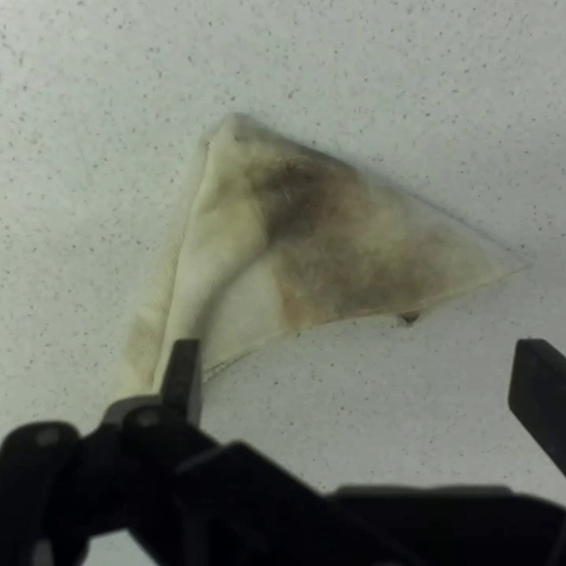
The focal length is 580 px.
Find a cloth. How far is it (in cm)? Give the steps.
Location: (307, 248)
Edges: (257, 124), (315, 325)
Size in pixels = √((315 − 257)² + (325 − 124)²) = 209 px
Physical size ≈ 11.9 cm
Depth = focal length × physical size ÷ size in pixels = 580 × 11.9 ÷ 209 = 33.0 cm
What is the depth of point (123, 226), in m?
0.33
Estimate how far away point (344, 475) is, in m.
0.41
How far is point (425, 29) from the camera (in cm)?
31.0
